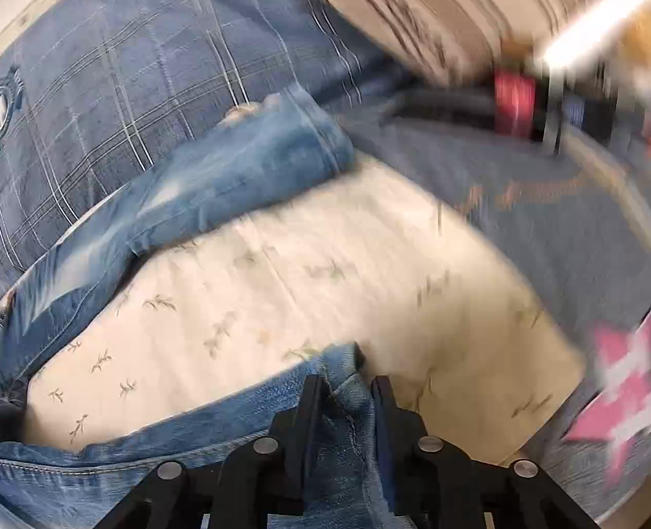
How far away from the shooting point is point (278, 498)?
56 millimetres

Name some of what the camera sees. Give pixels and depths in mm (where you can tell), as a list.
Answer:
- blue plaid pillow [79, 102]
- cream sheet [286, 299]: 148 mm
- jeans [317, 506]: 86 mm
- pink star [622, 402]

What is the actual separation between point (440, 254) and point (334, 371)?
0.240 ft

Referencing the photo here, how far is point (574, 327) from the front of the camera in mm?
111

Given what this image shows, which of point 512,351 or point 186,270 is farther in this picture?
point 186,270

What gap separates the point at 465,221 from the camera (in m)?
0.154

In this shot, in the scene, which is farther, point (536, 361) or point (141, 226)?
point (141, 226)

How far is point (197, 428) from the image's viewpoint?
0.370ft

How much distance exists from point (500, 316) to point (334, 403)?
0.078 metres

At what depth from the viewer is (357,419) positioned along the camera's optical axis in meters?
0.104

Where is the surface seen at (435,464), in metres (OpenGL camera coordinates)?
(0.026, -0.046, -0.061)

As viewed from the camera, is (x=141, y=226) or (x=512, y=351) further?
(x=141, y=226)

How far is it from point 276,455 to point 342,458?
41 millimetres

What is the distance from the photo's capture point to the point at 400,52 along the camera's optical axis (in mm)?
278

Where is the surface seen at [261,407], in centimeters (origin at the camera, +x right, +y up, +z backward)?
(-2.6, -5.5, -11.4)

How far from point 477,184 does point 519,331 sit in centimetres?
9.7

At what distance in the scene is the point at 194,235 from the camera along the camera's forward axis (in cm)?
20.1

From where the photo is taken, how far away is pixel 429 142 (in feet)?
0.697
